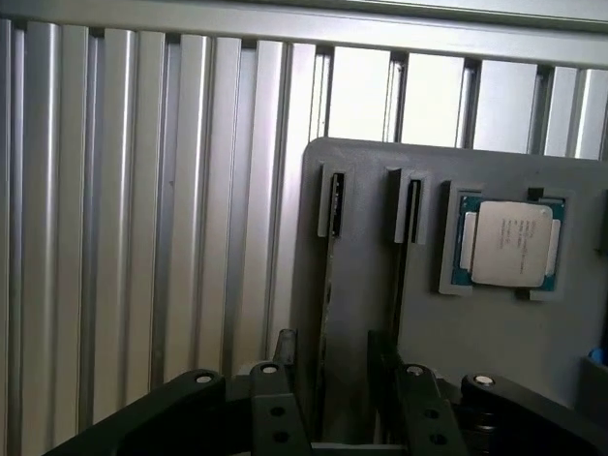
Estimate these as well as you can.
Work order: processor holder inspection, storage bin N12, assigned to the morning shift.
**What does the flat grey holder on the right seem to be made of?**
Probably plastic

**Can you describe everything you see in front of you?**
I see a ribbed silver metal surface with a flat grey holder lying on the right side of it. The holder has two narrow slots and a square recess with a computer processor in it. My black gripper fingers reach in from the bottom of the view.

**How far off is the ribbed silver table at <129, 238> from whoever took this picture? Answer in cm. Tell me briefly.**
The depth is 20.5 cm.

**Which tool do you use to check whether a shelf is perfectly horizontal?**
A spirit level

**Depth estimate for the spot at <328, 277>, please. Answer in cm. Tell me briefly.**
19.3 cm, roughly.

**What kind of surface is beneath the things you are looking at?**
A ribbed, silver metal surface

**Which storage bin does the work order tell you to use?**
Bin N12

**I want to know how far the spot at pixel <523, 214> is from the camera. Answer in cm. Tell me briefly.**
The spot at pixel <523, 214> sits about 18.7 cm away.

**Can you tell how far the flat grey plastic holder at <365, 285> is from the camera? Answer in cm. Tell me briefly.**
About 20.3 cm.

